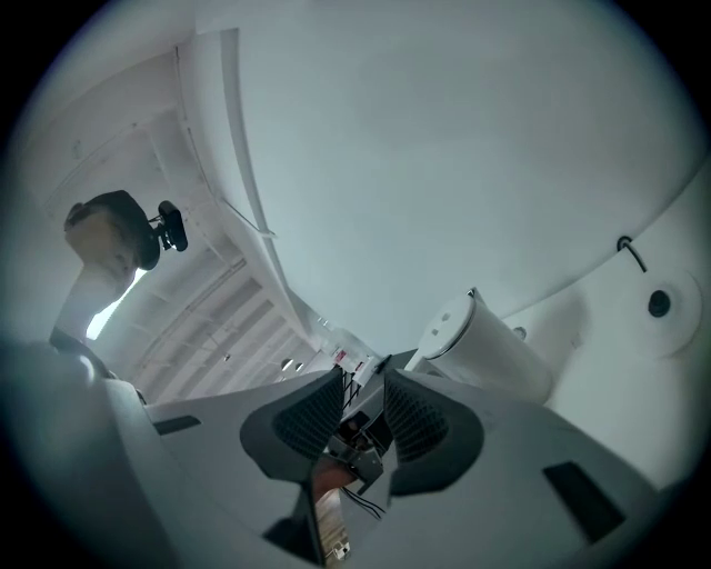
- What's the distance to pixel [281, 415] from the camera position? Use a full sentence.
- The camera sees pixel [281, 415] at a depth of 5.5 cm.
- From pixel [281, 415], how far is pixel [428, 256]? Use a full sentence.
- The Euclidean distance from pixel [281, 415] to pixel [428, 256] measures 50.1 cm.
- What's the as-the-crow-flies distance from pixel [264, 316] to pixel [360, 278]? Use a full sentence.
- distance from pixel [264, 316] to pixel [360, 278] is roughly 410.1 cm
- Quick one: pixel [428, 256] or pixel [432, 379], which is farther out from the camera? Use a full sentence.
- Of the pair pixel [432, 379] and pixel [428, 256], the one farther out is pixel [428, 256].
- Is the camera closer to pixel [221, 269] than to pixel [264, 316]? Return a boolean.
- True
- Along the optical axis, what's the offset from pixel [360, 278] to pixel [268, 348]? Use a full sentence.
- Seen from the camera, pixel [268, 348] lies further off than pixel [360, 278] by about 357.8 cm.
